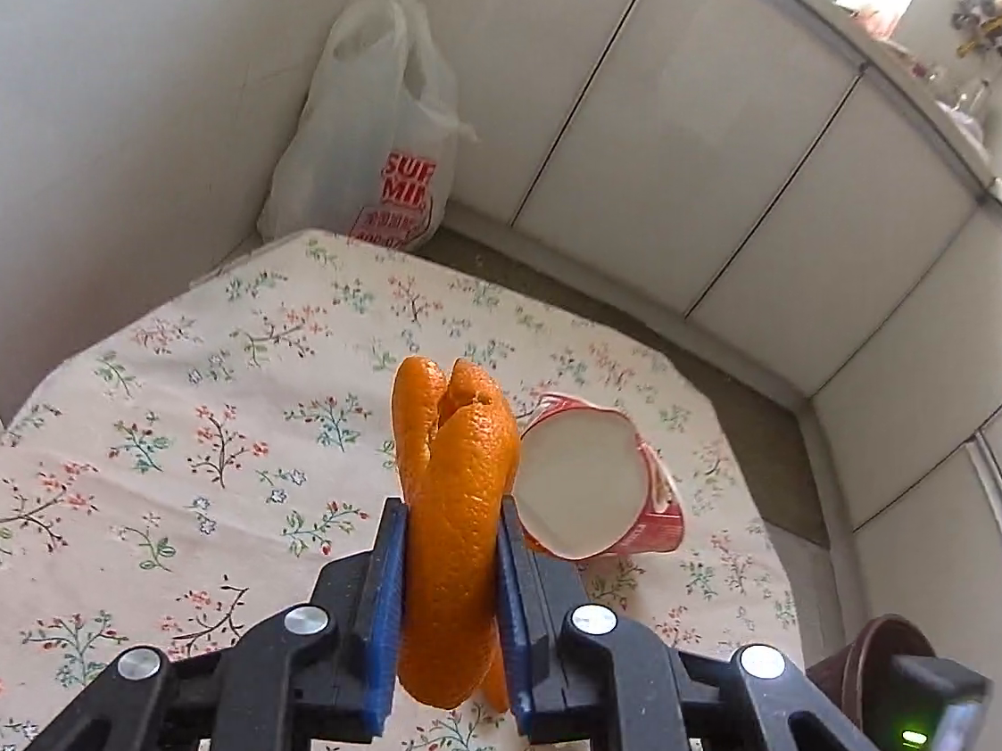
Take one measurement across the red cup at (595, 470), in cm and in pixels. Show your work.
Physical size ≈ 8.8 cm
Edge pixels: (589, 403), (603, 554)
Size in the image = √((603 − 589)² + (554 − 403)²) = 152 px
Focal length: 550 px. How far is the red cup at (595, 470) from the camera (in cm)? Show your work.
Depth = focal length × physical size / size in the image = 550 × 8.8 / 152 = 31.8 cm
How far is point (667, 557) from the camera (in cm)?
37.7
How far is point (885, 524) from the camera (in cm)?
73.7
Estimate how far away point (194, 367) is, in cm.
33.9
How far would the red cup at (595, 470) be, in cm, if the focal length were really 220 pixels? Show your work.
Depth = focal length × physical size / size in the image = 220 × 8.8 / 152 = 12.7 cm
